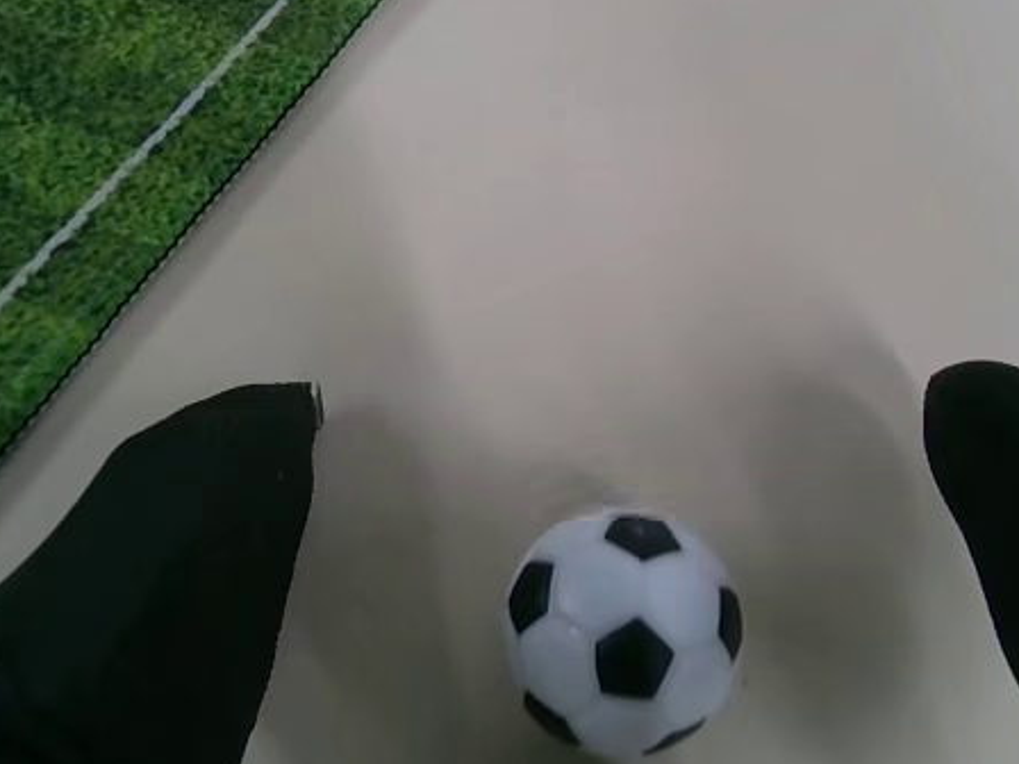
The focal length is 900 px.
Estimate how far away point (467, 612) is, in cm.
9.3
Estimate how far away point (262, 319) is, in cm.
10.7
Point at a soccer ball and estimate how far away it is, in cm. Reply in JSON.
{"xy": [626, 624], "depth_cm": 7.2}
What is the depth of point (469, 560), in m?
0.096
